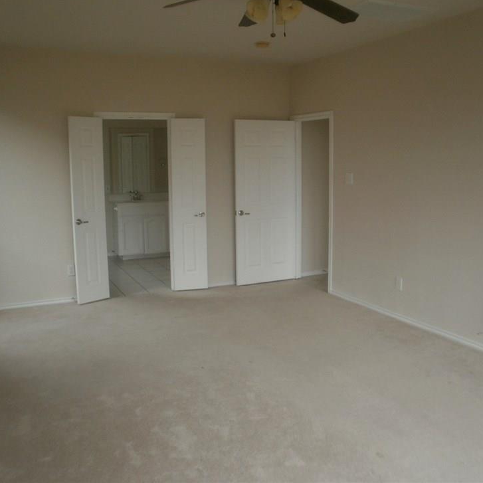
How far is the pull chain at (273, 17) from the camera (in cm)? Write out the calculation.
Edges: (273, 1), (273, 38)
Physical size ≈ 21.8 cm
Size in the image = 38 − 1 = 37 px
Focal length ≈ 510 px
Distance = focal length × physical size / size in the image = 510 × 21.8 / 37 = 300.5 cm
